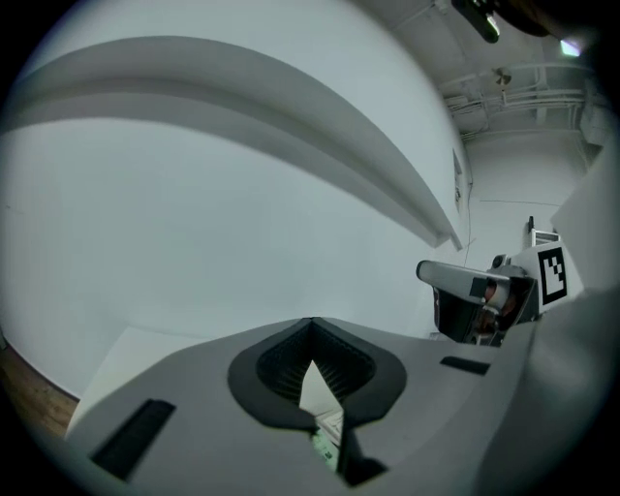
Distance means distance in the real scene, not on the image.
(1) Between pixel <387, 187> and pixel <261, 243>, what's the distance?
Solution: Around 65.5 cm.
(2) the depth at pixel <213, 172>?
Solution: Around 31.9 cm.
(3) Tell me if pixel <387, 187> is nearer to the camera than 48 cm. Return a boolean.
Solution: False
